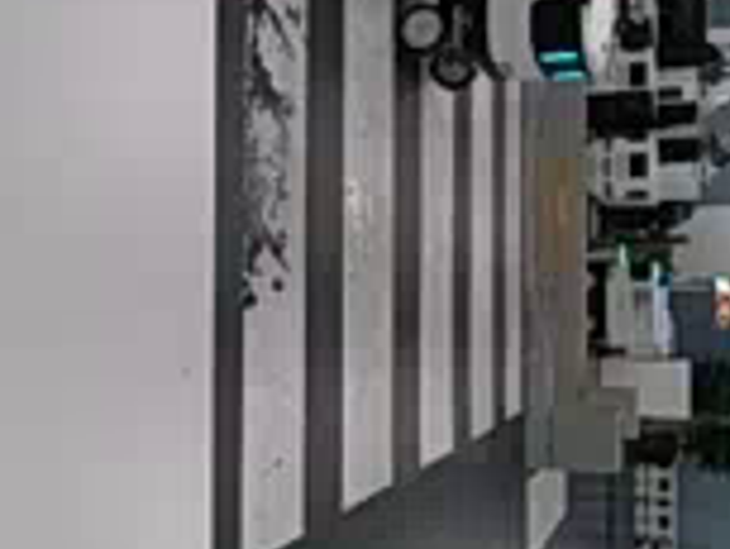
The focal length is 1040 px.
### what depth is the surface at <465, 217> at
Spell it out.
four hundred eighty centimetres

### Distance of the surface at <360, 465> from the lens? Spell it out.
three hundred twenty-nine centimetres

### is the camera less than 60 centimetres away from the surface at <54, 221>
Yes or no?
yes

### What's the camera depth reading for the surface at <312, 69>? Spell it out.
two hundred eighty-nine centimetres

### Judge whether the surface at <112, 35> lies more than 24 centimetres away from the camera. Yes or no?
yes

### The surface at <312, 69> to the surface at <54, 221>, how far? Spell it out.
two hundred fifty-one centimetres

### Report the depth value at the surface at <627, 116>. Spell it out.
eight hundred eighty-nine centimetres

